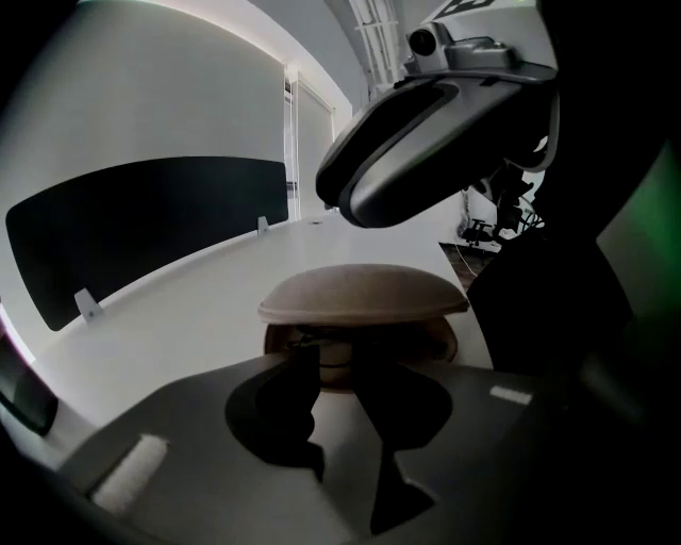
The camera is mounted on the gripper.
Which would the camera see as farther away: pixel (220, 229) or pixel (206, 178)? Use a full sentence. -> Of the pair pixel (220, 229) and pixel (206, 178), the one farther out is pixel (220, 229).
Estimate the camera's range to pixel (393, 254). Measure in cm. Use a full sentence. -> The depth at pixel (393, 254) is 36.2 cm.
Distance of pixel (316, 146) from the lens (cm)? Use a full sentence. -> Pixel (316, 146) has a depth from the camera of 110.4 cm.
What distance separates pixel (229, 161) from the camera (cm)? Use a full sentence. -> The z-distance from the camera to pixel (229, 161) is 35.4 cm.
Not the pixel distance, the real one: how far is pixel (250, 303) from pixel (220, 229) (cm)? Use a full sentence. -> Measured in 3D, the distance from pixel (250, 303) to pixel (220, 229) is 33.0 cm.
If I'm looking through this camera, how far away is pixel (250, 303) (cm)? Use a full sentence. -> The distance from the camera to pixel (250, 303) is 19.9 cm.
